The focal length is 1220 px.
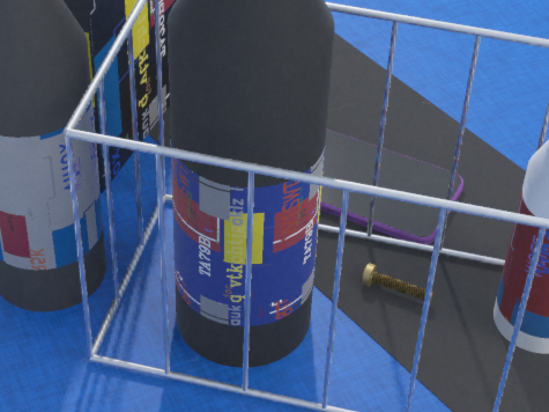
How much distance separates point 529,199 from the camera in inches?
28.33

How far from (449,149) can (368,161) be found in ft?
0.225

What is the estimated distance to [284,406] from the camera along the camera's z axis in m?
0.752

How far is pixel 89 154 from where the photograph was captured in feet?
2.422

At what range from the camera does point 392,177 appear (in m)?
0.890

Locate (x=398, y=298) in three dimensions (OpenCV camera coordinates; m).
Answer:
(0.082, 0.061, 0.818)

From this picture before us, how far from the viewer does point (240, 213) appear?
67.7 centimetres

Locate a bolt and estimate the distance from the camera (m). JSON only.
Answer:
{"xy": [391, 282], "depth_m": 0.813}

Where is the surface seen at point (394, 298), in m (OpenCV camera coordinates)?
(0.080, 0.061, 0.818)

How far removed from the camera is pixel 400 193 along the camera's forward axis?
612mm

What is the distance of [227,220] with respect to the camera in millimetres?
682

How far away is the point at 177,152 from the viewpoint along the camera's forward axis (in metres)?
0.629
